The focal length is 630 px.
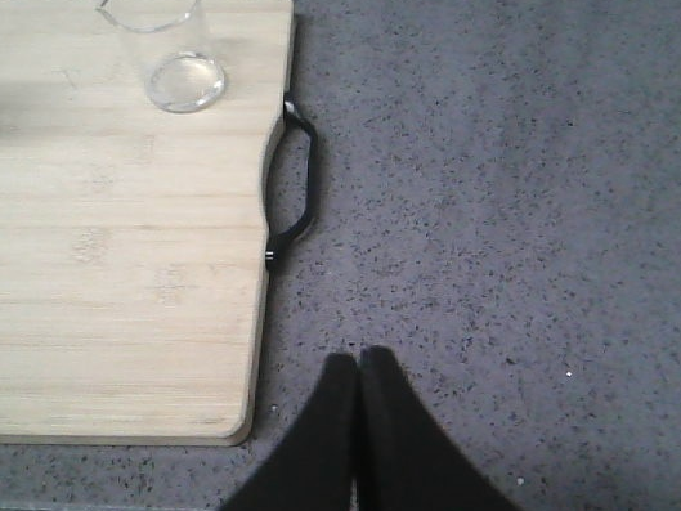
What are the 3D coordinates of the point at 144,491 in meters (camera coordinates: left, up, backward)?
(0.078, -0.094, -0.264)

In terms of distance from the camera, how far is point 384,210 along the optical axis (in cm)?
32.9

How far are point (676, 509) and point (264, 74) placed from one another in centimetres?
29.0

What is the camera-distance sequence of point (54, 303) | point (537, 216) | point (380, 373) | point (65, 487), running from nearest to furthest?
point (380, 373), point (65, 487), point (54, 303), point (537, 216)

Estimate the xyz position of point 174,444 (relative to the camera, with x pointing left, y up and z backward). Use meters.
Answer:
(0.068, -0.077, -0.266)

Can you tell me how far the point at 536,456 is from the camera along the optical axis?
262 mm

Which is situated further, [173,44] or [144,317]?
[173,44]

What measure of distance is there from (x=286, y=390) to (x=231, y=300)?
47mm

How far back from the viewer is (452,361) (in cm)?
28.5

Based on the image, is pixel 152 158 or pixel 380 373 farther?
pixel 152 158

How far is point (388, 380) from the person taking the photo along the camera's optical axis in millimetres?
102

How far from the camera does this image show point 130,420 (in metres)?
0.259

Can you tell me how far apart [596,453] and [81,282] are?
236mm

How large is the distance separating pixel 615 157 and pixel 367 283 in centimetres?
15.5

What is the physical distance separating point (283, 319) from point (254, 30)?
0.186 meters

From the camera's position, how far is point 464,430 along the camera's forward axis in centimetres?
26.8

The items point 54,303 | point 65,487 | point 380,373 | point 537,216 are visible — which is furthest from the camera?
point 537,216

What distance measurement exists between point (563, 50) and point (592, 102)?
0.145 ft

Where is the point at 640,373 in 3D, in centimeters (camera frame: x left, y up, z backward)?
(-13.2, -5.2, -27.7)

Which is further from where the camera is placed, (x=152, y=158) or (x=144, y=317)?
(x=152, y=158)

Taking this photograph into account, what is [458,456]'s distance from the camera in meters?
0.082

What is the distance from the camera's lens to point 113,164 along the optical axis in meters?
0.332

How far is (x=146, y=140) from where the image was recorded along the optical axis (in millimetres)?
339
